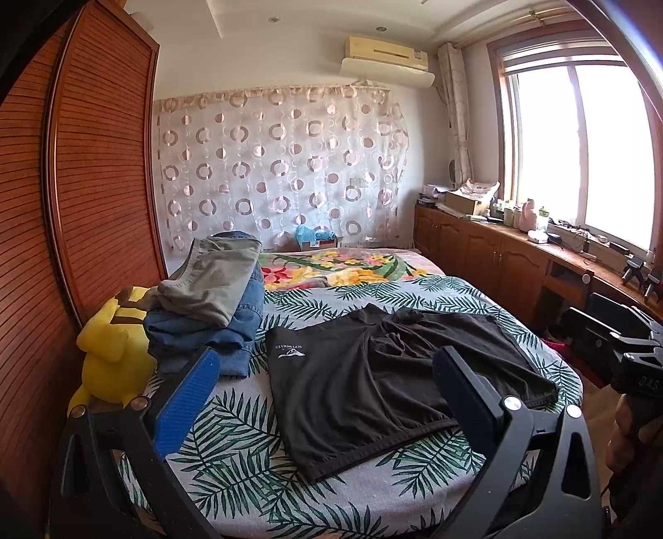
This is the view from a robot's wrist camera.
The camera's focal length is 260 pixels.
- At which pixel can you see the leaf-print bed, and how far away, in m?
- (232, 435), 0.235 meters
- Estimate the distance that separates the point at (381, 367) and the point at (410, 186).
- 2.206 meters.
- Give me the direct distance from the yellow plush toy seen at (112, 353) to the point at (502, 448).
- 0.631 meters.
